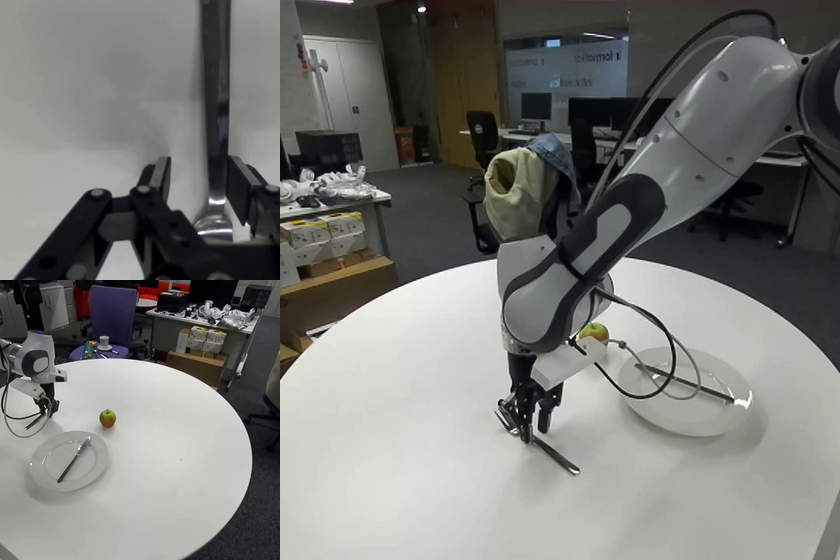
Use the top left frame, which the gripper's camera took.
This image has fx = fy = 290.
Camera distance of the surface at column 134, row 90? 6.2 inches
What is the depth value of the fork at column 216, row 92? 6.1 inches
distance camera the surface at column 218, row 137 6.3 inches
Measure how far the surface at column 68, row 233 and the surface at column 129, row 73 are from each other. 3.6 inches
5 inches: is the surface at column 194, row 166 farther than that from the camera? yes
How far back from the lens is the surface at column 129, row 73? 6.1 inches
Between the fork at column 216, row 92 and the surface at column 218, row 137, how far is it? 1.0 inches
